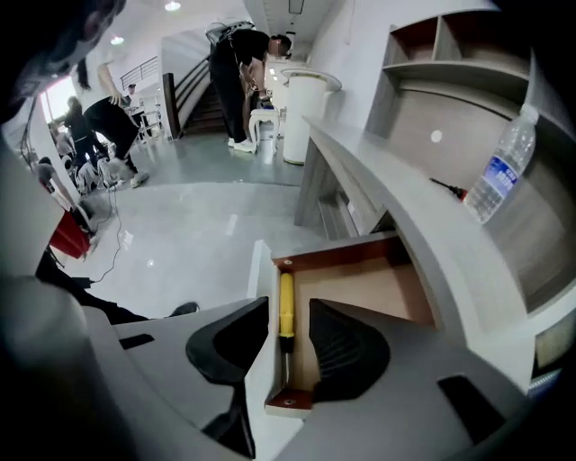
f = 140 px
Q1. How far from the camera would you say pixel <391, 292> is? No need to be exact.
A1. 0.16 m

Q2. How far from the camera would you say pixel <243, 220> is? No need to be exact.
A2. 0.97 m

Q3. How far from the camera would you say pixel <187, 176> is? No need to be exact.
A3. 0.90 m

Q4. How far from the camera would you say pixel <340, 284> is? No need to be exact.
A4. 0.19 m

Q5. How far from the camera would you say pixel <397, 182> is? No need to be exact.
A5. 0.11 m

